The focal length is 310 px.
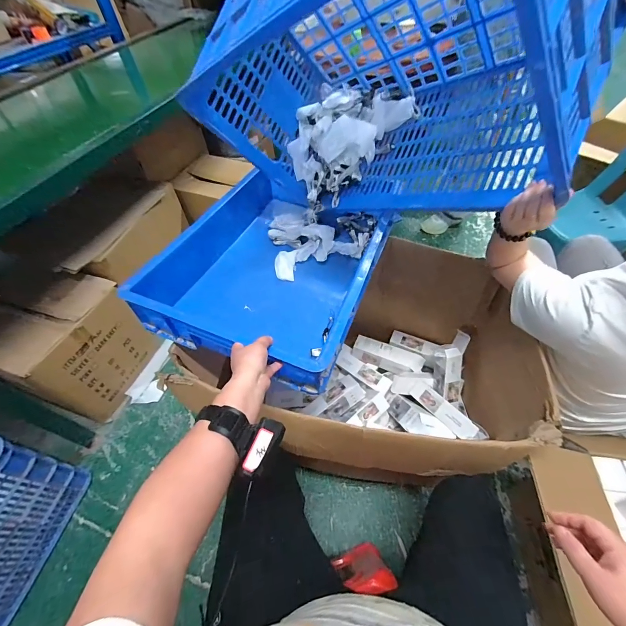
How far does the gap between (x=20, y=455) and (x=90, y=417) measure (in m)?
0.32

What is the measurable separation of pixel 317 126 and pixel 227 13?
0.934 ft

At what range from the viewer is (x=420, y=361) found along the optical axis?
1.08m

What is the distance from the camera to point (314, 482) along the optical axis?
1012mm

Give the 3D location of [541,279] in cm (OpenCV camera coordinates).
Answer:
(44.7, -6.6, 61.5)

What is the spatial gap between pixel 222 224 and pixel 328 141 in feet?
1.09

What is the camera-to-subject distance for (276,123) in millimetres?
754

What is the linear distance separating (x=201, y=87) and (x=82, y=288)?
80.3 cm

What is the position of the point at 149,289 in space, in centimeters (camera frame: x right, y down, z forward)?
(-33.0, -4.7, 63.3)

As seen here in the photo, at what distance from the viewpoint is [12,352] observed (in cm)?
91.5

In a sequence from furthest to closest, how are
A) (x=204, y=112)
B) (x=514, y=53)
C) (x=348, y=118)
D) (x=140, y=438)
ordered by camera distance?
(x=140, y=438) > (x=348, y=118) > (x=204, y=112) > (x=514, y=53)

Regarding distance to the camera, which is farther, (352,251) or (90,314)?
(90,314)

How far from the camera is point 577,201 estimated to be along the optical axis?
55.84 inches

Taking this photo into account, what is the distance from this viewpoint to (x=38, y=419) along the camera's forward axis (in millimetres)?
1067

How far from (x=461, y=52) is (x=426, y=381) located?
0.84 meters

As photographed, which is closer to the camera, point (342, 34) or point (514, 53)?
point (514, 53)

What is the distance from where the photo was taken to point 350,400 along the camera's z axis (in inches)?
36.75

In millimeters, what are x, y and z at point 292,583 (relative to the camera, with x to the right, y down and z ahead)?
(-31, 423, 492)

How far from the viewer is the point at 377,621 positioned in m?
0.28

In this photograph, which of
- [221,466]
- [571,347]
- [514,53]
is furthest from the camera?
[571,347]

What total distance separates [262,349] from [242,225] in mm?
503

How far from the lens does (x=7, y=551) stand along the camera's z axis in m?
0.81

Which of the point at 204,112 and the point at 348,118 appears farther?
the point at 348,118
